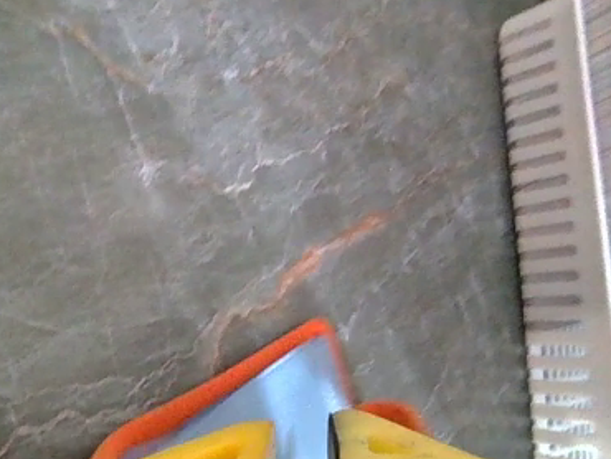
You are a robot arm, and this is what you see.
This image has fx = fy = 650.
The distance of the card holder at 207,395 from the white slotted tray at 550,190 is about 174mm.
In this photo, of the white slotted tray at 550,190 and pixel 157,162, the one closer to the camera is pixel 157,162.
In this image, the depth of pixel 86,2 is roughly 145mm.
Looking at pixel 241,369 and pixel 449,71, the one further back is pixel 449,71.
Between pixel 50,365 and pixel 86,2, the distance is 80mm.
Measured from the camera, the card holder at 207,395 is 154mm away.
